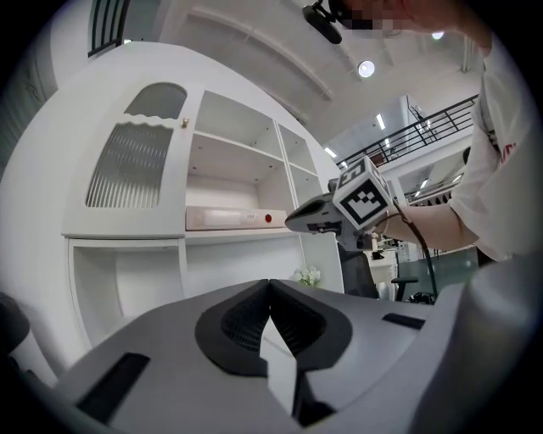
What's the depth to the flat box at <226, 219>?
0.31m.
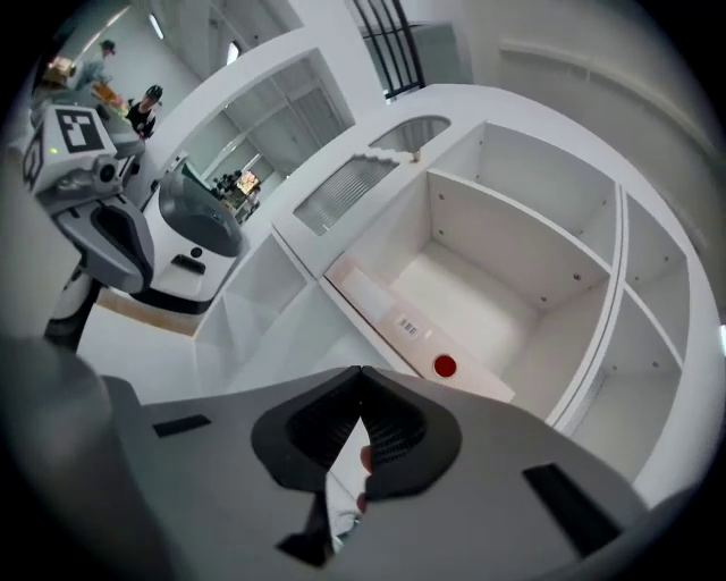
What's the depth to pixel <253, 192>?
4.74m.
